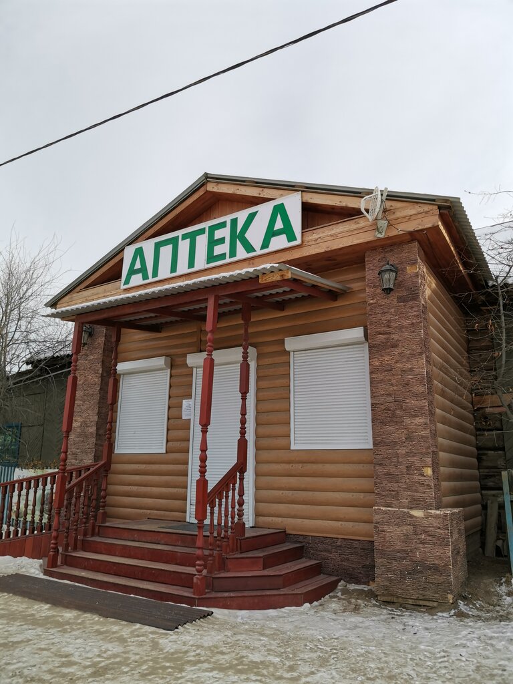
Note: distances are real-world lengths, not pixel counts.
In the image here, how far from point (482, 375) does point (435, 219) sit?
355cm

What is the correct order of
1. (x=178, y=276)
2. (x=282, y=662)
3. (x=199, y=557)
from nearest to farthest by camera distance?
(x=282, y=662) < (x=199, y=557) < (x=178, y=276)

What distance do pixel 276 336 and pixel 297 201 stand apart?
199 cm

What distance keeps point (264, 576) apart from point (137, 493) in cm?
372

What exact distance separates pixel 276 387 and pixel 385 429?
6.44 feet

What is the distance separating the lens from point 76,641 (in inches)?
172

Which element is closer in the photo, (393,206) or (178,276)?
(393,206)

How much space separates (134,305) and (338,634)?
484 cm

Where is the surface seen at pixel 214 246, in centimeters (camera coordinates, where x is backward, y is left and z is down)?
(-808, 65, -149)

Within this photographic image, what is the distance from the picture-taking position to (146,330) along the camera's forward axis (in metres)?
9.04

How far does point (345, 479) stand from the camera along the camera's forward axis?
21.9 feet

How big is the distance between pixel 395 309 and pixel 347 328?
2.73ft

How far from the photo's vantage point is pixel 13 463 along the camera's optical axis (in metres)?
14.7

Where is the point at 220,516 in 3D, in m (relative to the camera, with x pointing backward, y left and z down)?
(-6.09, 0.43, 2.06)

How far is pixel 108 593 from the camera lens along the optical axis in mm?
5812

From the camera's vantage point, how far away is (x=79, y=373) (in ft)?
32.4

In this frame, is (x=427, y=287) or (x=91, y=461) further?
(x=91, y=461)

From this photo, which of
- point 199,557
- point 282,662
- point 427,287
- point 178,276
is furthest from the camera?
point 178,276

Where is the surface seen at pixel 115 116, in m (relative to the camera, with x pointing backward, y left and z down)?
(-6.25, 1.70, -2.73)

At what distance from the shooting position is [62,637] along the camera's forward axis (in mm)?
4473

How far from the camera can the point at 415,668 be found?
3.84 meters

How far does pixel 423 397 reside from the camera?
5934mm

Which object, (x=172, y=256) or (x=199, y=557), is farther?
(x=172, y=256)
